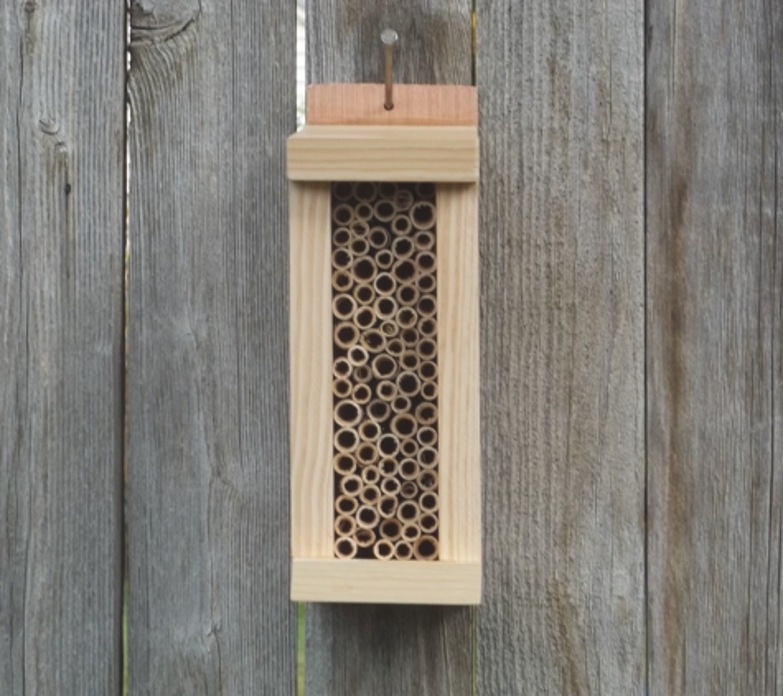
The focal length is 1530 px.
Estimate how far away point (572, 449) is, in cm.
113.0
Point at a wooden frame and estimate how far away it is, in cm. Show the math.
Pixel: (318, 363)
Edge pixels: (363, 86), (388, 601)
Apparent size = √((388 - 363)² + (601 - 86)²) = 516 px
True size ≈ 33.8 cm
Depth = focal length × true size / apparent size = 1530 × 33.8 / 516 = 100.2 cm
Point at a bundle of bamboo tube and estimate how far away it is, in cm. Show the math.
Pixel: (384, 370)
Edge pixels: (381, 185), (388, 558)
Apparent size = √((388 - 381)² + (558 - 185)²) = 373 px
True size ≈ 24.7 cm
Depth = focal length × true size / apparent size = 1530 × 24.7 / 373 = 101.3 cm
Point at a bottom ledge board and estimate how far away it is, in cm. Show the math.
Pixel: (386, 581)
Edge pixels: (290, 581), (480, 583)
Apparent size = √((480 - 290)² + (583 - 581)²) = 190 px
True size ≈ 12.3 cm
Depth = focal length × true size / apparent size = 1530 × 12.3 / 190 = 99.0 cm
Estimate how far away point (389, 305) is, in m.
1.021
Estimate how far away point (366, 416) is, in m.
1.020
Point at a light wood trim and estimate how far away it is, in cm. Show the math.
Pixel: (460, 373)
Edge pixels: (457, 185), (460, 561)
Apparent size = √((460 - 457)² + (561 - 185)²) = 376 px
True size ≈ 24.6 cm
Depth = focal length × true size / apparent size = 1530 × 24.6 / 376 = 100.1 cm
